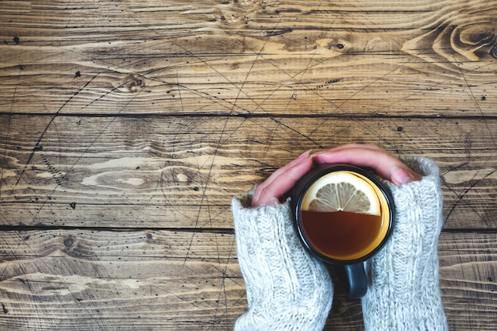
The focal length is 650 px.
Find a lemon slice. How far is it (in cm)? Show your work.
Pixel: (342, 194)
Edges: (306, 193), (377, 195)
Span in the image = √((377 - 306)² + (195 - 193)²) = 71 px
True span ≈ 6.1 cm
Distance = focal length · true span / span in the image = 650 · 6.1 / 71 = 55.8 cm
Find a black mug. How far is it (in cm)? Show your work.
Pixel: (342, 217)
Edges: (323, 165), (366, 290)
Span in the image = √((366 - 323)² + (290 - 165)²) = 132 px
True span ≈ 11.4 cm
Distance = focal length · true span / span in the image = 650 · 11.4 / 132 = 56.1 cm
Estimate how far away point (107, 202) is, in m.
0.66
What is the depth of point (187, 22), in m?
0.66
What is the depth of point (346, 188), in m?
0.56
